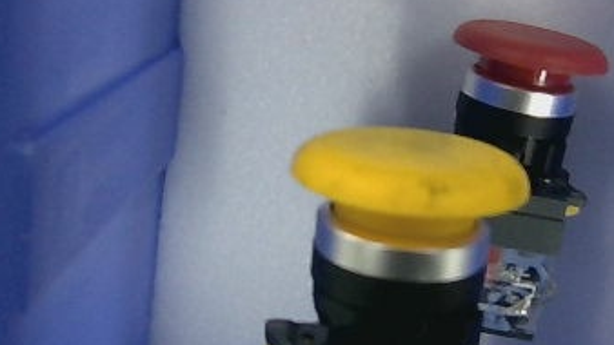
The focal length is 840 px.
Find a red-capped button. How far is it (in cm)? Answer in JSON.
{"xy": [525, 57], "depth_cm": 19.5}
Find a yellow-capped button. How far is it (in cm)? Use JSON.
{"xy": [406, 186], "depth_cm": 14.1}
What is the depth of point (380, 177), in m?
0.14
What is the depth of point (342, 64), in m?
0.24
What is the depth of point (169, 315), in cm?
25.6
